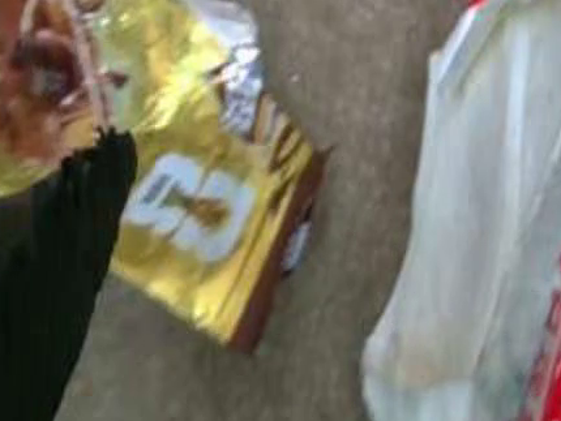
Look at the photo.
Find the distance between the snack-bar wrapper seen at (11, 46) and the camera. 20.5 cm
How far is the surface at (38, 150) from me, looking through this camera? 20.0 cm
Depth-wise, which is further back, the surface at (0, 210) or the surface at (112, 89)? the surface at (112, 89)
